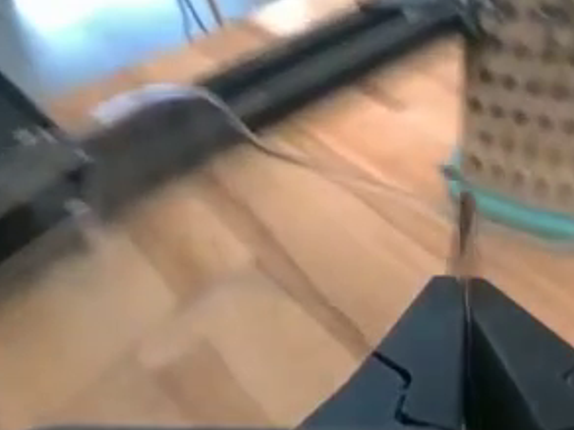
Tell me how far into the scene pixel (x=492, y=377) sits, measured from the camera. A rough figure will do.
7 cm

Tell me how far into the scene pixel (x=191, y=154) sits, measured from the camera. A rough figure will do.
44 cm

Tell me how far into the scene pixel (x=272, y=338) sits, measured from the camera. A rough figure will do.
31 cm

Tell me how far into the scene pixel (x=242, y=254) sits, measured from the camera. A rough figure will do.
36 cm

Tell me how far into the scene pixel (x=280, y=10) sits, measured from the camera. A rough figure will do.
58 cm

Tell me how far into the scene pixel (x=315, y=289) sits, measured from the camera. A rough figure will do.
33 cm

